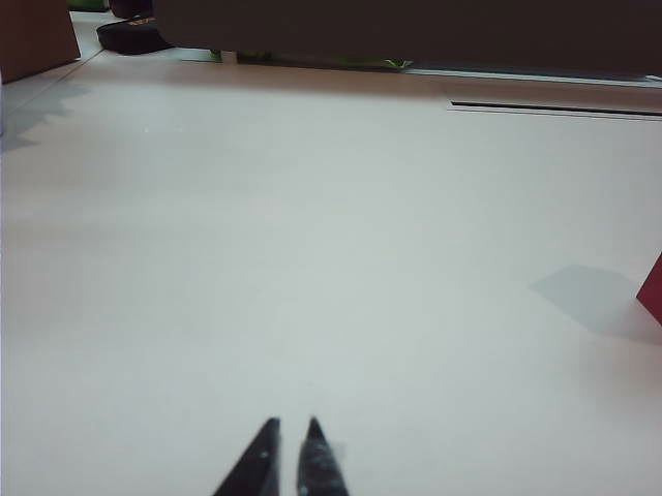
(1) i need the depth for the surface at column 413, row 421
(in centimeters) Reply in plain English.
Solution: The range from the camera to the surface at column 413, row 421 is 24.3 cm.
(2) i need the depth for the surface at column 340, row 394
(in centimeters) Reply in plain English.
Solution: The range from the camera to the surface at column 340, row 394 is 25.3 cm.
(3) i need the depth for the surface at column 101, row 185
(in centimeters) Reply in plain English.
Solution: The range from the camera to the surface at column 101, row 185 is 41.3 cm.
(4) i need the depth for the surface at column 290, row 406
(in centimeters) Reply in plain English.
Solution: The range from the camera to the surface at column 290, row 406 is 24.6 cm.
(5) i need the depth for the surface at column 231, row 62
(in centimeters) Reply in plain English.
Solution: The range from the camera to the surface at column 231, row 62 is 73.4 cm.
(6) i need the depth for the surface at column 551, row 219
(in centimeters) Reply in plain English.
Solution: The range from the camera to the surface at column 551, row 219 is 41.4 cm.
